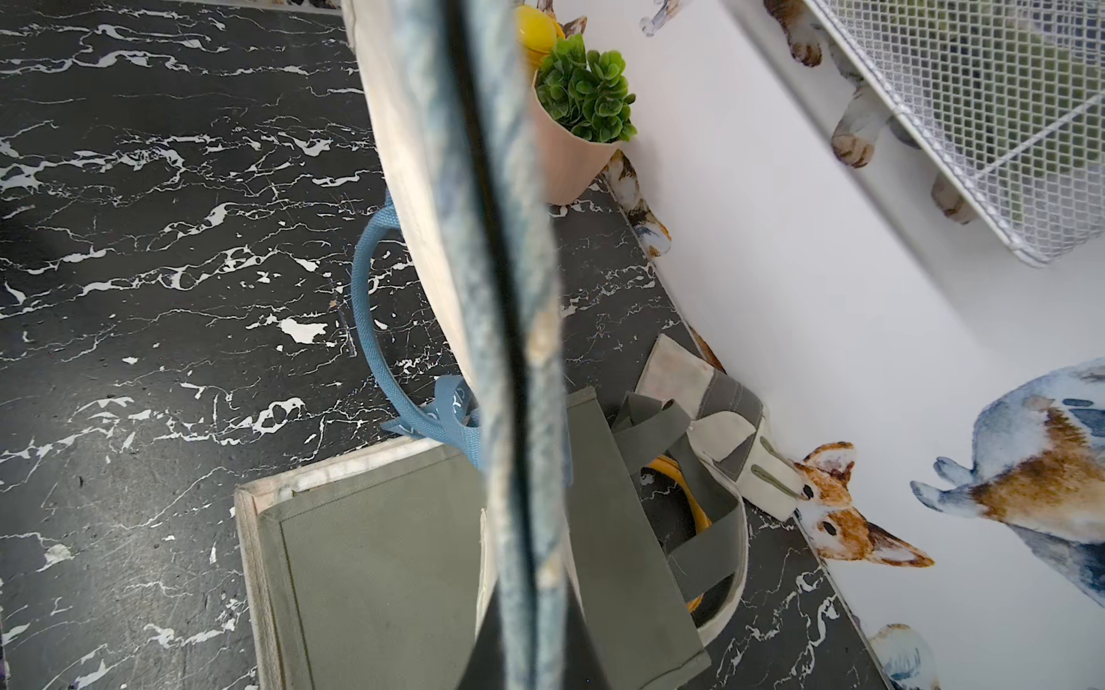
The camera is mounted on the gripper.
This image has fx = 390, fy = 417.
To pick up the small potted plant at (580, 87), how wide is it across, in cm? 11.3 cm, roughly.
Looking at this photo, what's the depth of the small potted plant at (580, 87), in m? About 0.451 m from the camera.
